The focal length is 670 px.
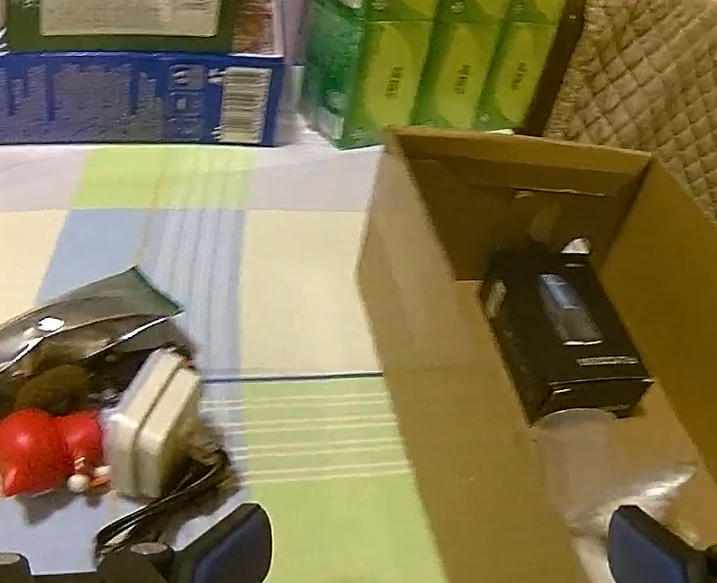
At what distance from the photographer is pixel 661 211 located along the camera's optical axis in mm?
464

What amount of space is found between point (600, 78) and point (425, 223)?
0.538 m

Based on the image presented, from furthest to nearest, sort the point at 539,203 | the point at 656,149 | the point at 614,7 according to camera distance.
the point at 656,149 > the point at 614,7 > the point at 539,203

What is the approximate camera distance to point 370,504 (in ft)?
1.197

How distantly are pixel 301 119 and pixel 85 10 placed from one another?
250 millimetres

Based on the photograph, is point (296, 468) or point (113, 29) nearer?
point (296, 468)

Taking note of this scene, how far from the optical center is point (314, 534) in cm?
34.5

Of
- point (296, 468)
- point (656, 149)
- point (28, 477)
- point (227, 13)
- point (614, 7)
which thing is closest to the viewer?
point (28, 477)

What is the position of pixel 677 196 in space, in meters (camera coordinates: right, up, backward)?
(0.227, 0.072, -0.444)

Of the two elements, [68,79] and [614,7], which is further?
[614,7]

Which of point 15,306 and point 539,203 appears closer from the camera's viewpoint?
point 15,306

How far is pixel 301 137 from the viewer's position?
640mm

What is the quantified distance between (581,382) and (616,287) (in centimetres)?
15.7

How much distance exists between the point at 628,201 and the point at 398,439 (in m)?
0.262

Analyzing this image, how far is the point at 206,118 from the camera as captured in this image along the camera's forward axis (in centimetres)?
58.3

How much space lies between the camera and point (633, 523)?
0.399 ft

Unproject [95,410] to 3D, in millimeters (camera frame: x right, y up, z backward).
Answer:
(-154, -65, -367)

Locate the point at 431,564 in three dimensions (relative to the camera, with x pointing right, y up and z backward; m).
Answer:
(0.038, -0.147, -0.341)

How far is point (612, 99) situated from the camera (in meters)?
0.779

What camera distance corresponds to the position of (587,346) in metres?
0.420

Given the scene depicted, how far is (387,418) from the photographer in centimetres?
41.4

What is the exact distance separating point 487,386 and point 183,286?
0.265m

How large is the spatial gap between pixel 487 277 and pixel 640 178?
0.470ft
